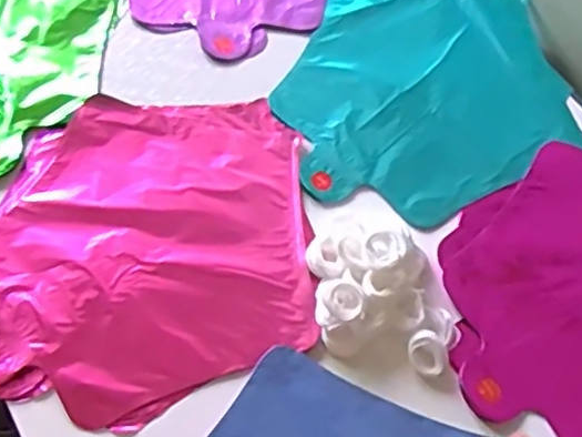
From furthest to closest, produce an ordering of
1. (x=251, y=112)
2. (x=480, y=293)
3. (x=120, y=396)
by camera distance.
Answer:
(x=251, y=112), (x=480, y=293), (x=120, y=396)

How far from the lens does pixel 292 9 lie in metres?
0.60

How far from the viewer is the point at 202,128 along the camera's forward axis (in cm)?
53.4

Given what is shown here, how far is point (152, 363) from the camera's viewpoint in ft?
1.46

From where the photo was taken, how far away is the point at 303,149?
1.741ft

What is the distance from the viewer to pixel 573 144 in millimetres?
564

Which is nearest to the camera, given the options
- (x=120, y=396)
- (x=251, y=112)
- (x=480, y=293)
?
(x=120, y=396)

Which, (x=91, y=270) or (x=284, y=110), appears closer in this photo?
(x=91, y=270)

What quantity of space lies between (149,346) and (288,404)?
0.10 meters

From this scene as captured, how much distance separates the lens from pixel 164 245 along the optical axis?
19.00 inches

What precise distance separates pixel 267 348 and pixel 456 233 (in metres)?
0.16

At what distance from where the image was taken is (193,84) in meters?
0.55

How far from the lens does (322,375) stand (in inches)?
17.67

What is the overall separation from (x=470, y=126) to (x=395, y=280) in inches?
6.57

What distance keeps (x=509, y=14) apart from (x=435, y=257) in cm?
26.1

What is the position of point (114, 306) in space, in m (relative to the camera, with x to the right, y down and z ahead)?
(-0.118, 0.059, 0.459)

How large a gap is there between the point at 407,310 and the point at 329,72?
0.21 m

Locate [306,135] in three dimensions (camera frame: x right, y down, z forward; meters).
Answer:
(0.012, -0.064, 0.538)

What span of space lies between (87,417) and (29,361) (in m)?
0.05

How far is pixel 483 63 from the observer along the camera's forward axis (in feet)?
1.97

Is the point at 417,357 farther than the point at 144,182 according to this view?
No

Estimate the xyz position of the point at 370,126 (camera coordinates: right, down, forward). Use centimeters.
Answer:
(6.2, -7.2, 55.1)

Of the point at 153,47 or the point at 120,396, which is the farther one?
the point at 153,47
